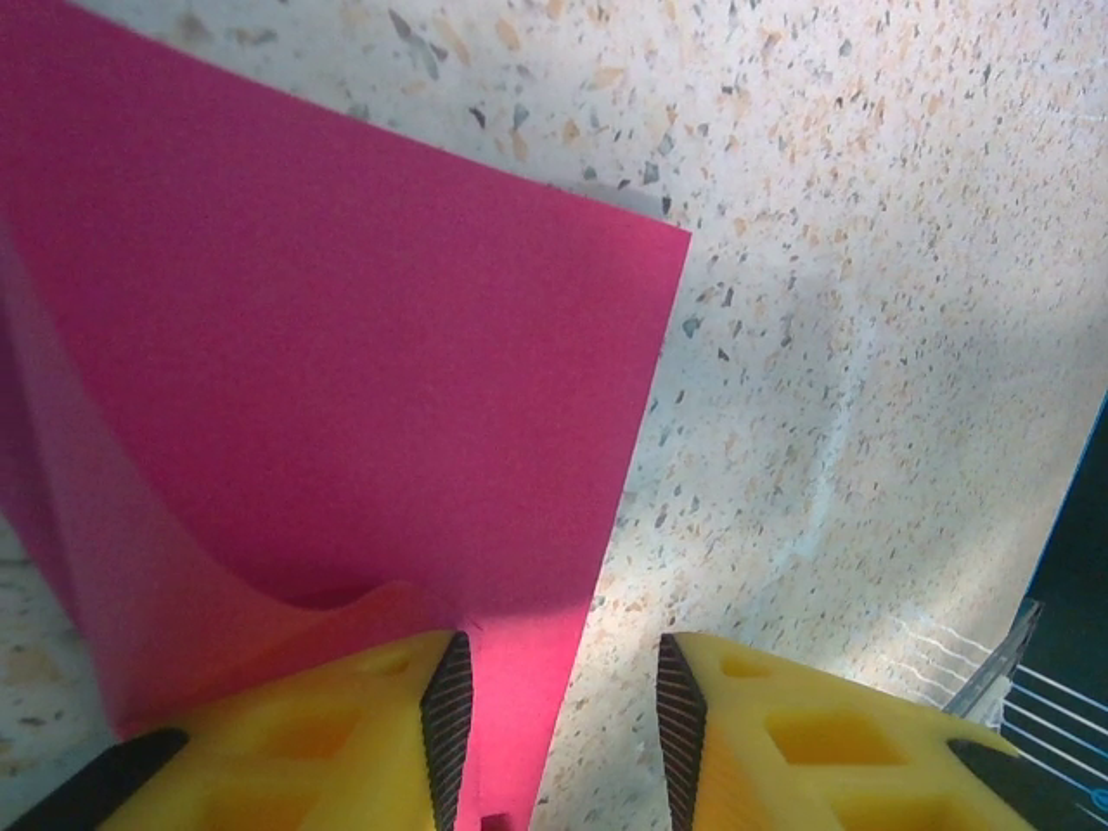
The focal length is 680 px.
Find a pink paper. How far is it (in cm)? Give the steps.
Position in the image: (329, 364)
Edges: (181, 707), (350, 120)
Size in the image = √((350 - 181)² + (707 - 120)²) = 611 px
Real size ≈ 6.0 cm
Depth = focal length · real size / size in the image = 680 · 6.0 / 611 = 6.7 cm
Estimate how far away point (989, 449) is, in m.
0.271
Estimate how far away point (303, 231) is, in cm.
6.1
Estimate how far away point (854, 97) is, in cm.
11.9
